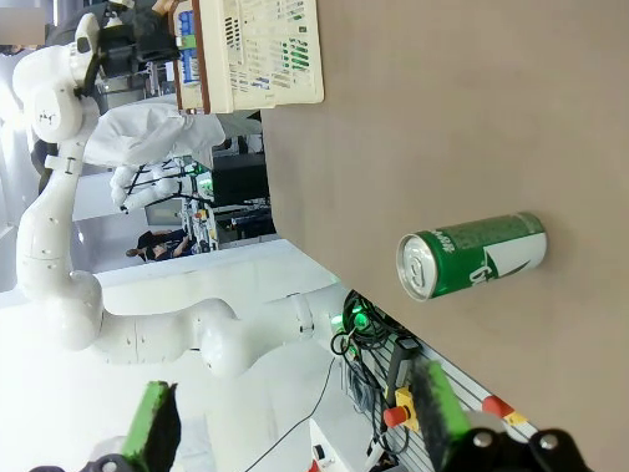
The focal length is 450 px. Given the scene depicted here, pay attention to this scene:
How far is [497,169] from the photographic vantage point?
1.335ft

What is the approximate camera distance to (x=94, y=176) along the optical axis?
17.312ft

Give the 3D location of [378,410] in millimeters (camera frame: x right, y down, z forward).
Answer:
(157, 423, 1028)

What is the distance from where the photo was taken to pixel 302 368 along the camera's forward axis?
2.260m

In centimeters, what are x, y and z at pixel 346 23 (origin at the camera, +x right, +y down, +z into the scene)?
(4.9, -31.6, 61.4)

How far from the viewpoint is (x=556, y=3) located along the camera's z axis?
0.292 meters

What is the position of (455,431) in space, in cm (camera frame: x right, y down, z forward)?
(3.6, 4.9, 10.3)

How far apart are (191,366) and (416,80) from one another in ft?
6.109

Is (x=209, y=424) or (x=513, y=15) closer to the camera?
(x=513, y=15)

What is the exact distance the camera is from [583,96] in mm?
295

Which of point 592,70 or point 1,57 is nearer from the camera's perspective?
point 592,70

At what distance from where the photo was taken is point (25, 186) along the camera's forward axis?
3750 mm

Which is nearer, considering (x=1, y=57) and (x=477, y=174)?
(x=477, y=174)

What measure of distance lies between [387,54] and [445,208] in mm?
213

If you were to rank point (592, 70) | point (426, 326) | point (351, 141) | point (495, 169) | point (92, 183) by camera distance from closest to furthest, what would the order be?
1. point (592, 70)
2. point (495, 169)
3. point (426, 326)
4. point (351, 141)
5. point (92, 183)

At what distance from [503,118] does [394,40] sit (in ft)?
0.673

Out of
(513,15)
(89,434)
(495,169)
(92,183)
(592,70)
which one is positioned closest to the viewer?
(592,70)

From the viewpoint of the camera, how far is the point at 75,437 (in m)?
1.834

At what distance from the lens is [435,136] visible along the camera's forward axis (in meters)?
0.488

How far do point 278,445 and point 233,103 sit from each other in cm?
210.2

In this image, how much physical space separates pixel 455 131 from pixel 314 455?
1.145 m

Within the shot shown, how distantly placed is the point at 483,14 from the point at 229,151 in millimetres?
3588

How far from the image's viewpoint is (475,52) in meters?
0.398
